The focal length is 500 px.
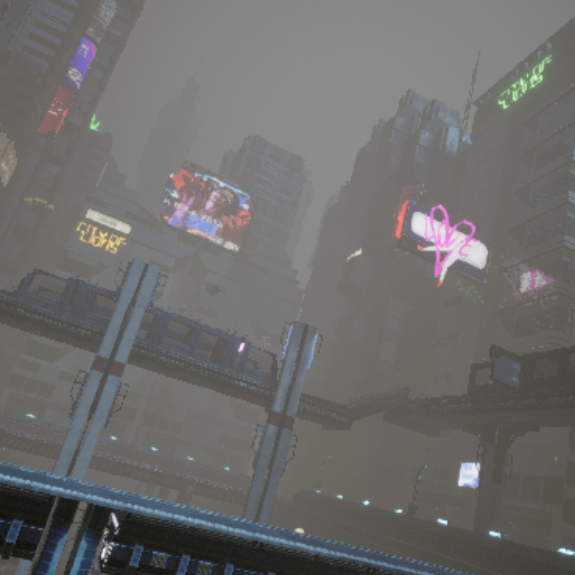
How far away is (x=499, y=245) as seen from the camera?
68720 millimetres

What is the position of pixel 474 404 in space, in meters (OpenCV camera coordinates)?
(15.31, 9.78, 39.92)

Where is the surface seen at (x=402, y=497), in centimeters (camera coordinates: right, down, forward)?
(1719, 3162, 7134)

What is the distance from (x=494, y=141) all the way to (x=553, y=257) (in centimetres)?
2829

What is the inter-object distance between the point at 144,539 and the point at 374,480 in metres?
66.3

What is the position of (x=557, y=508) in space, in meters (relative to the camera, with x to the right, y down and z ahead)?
(25.37, 21.01, 44.94)

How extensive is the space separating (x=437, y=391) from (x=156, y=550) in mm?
60736

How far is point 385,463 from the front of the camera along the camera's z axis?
72.7 m

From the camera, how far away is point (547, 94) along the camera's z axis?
72.4 m

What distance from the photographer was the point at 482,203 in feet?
251

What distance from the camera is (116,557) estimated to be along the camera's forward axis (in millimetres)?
12838

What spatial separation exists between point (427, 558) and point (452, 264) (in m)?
40.1

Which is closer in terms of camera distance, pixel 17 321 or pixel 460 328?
pixel 17 321

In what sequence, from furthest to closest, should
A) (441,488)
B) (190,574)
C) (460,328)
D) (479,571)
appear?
(460,328), (441,488), (479,571), (190,574)

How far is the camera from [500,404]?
122 ft

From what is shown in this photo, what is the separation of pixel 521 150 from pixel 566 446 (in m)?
43.9

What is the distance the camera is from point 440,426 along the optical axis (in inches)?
1912

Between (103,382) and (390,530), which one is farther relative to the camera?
(390,530)

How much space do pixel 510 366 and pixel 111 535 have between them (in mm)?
30709

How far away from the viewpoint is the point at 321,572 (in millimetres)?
14547

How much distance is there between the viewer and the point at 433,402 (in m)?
43.9

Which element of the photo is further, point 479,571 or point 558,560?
point 479,571

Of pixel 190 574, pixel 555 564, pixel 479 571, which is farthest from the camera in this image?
pixel 479 571
